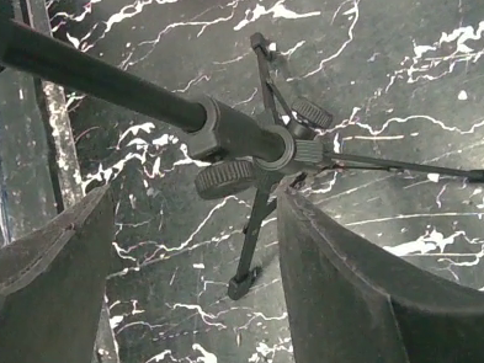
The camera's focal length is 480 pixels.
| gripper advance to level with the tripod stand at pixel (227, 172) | 3.1 centimeters. |
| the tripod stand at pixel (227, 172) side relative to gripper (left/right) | Right. |
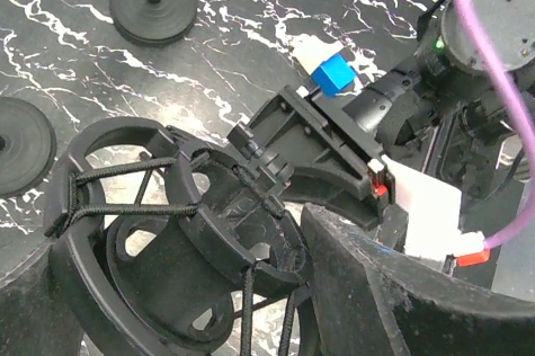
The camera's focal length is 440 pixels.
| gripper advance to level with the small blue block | 34.4 centimeters. |
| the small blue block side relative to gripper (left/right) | Right. |
